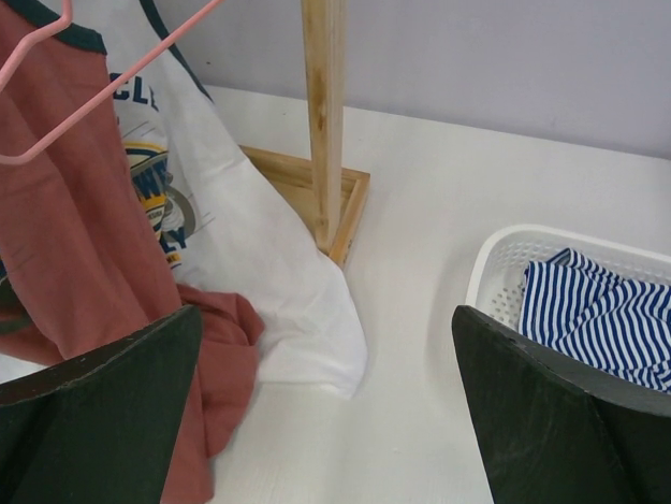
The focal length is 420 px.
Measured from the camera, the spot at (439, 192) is six hundred thirty-nine millimetres away.
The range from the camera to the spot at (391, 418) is four hundred sixty-six millimetres.
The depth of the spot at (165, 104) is four hundred sixty-seven millimetres.
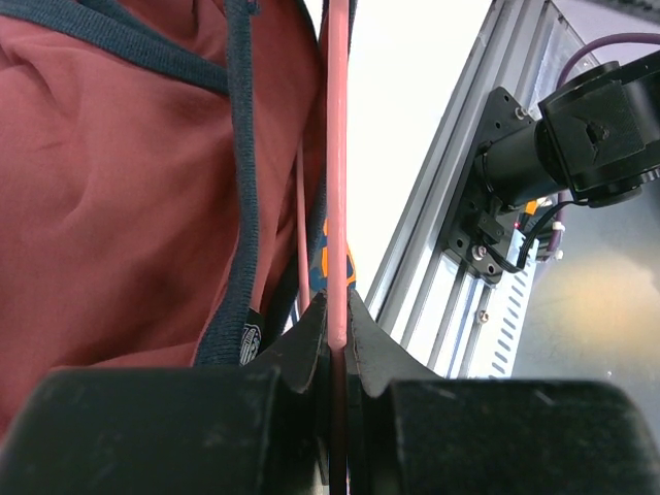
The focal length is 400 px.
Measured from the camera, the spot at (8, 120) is one hundred forty-two millimetres away.
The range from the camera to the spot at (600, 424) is thirty-one millimetres.
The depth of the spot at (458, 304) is three hundred twenty-seven millimetres.
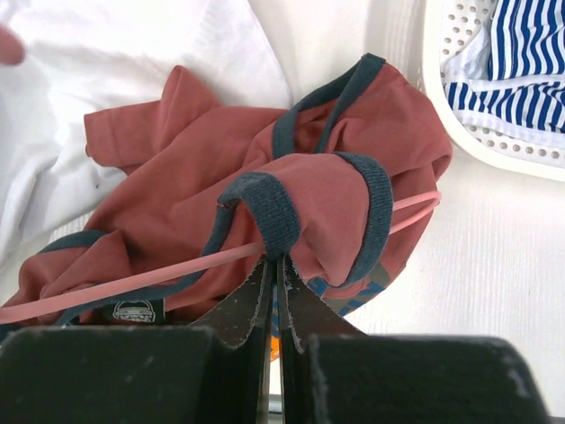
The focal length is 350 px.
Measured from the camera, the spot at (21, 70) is two hundred eighty-five millimetres away.
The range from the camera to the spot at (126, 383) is thirty-one millimetres.
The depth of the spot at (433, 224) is three hundred eighteen millimetres.
